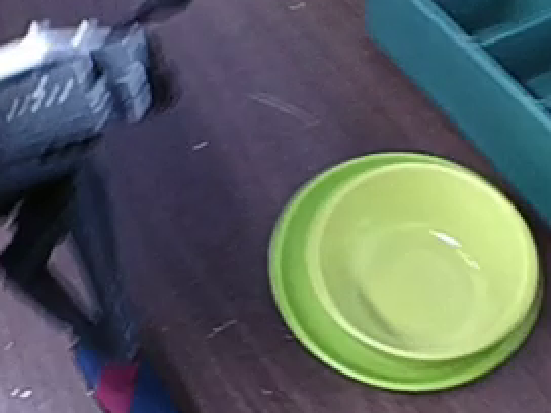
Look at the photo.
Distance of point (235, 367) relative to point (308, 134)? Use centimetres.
16.6 centimetres
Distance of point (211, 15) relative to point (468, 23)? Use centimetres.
19.9 centimetres
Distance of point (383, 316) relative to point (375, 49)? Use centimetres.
22.1 centimetres
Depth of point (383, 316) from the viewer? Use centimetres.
36.5 centimetres
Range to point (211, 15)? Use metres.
0.526 metres
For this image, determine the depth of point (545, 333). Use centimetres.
36.6 centimetres
